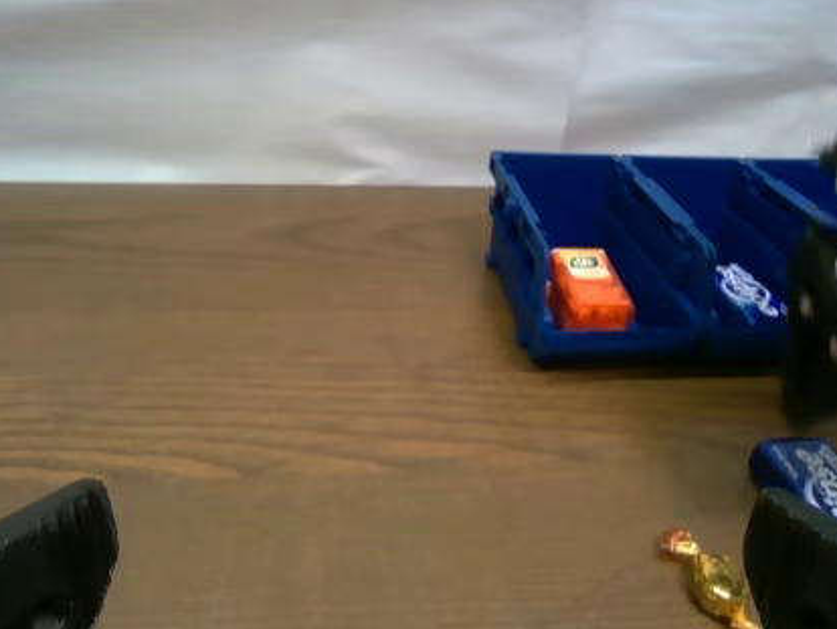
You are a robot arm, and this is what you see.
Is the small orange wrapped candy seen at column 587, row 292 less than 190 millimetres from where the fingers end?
No
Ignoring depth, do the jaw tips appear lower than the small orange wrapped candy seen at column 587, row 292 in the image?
Yes.
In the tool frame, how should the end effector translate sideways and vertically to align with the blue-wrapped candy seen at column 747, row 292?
In gripper coordinates, pointing the fingers straight at the blue-wrapped candy seen at column 747, row 292 calls for a shift of 7.9 inches to the right and 4.9 inches down.
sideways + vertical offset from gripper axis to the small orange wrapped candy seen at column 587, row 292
The gripper should go 3.3 inches to the right and 4.2 inches down.
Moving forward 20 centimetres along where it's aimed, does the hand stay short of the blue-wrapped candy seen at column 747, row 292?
Yes
